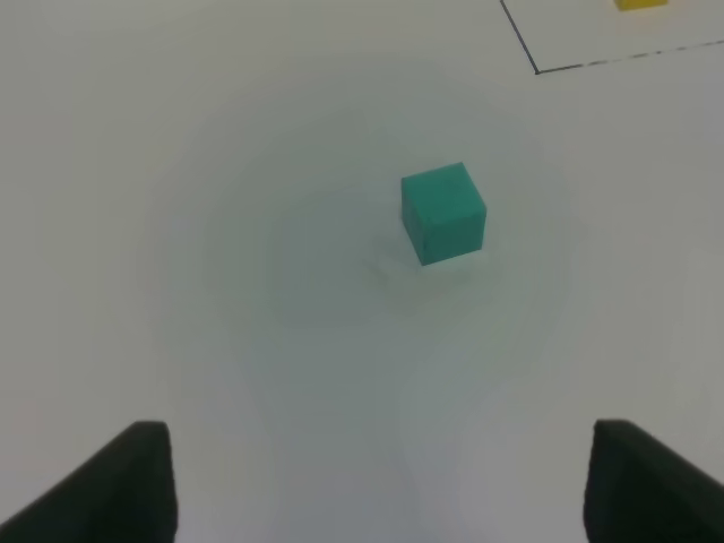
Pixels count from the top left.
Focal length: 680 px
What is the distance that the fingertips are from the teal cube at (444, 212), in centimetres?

Around 28.0 cm, I'd say.

